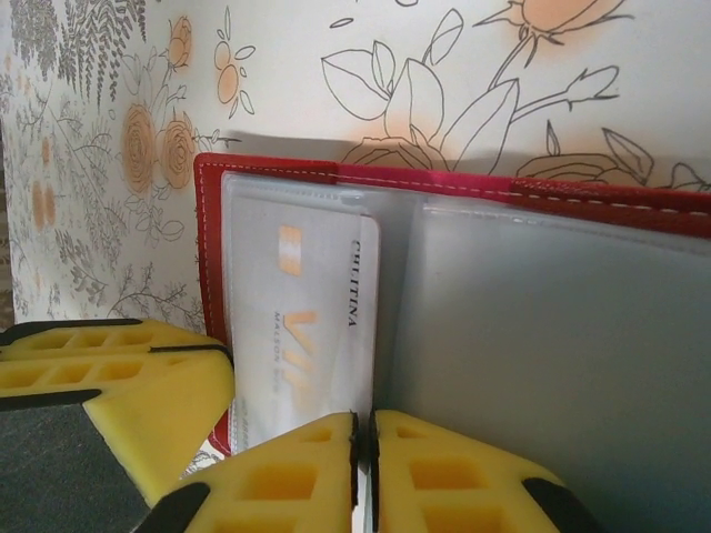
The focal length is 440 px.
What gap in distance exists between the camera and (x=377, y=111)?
9.8 centimetres

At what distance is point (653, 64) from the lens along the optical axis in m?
0.06

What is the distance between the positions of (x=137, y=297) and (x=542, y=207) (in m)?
0.20

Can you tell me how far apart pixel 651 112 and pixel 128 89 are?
8.17 inches

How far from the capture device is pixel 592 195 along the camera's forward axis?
0.07m

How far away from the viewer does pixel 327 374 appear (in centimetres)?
9.8

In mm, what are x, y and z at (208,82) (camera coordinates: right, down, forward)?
(-51, -63, 147)

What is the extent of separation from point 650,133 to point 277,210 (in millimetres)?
75

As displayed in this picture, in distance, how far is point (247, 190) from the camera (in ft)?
0.37

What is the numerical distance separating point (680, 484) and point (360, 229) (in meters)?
0.07

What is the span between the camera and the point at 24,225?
0.39m

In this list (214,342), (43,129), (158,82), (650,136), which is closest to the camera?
(650,136)

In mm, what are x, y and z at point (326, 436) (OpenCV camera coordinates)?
(-6, 31, 80)

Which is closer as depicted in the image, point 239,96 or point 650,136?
point 650,136

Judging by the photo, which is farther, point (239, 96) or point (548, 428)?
point (239, 96)

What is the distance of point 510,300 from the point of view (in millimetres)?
74

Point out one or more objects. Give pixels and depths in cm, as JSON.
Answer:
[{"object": "credit card", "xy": [306, 311], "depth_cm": 10.1}]

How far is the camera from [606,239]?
6.4cm
